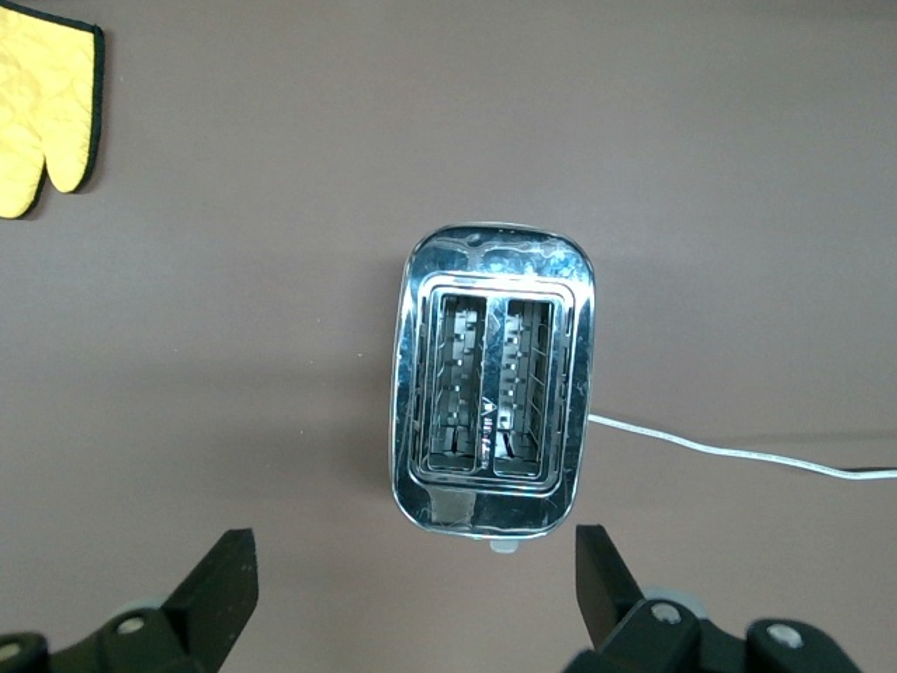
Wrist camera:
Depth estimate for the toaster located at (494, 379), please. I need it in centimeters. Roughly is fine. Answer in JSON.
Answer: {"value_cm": 42}
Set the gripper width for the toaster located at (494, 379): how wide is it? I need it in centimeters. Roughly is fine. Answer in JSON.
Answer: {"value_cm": 16}
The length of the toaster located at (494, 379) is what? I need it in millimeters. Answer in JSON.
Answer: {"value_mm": 246}
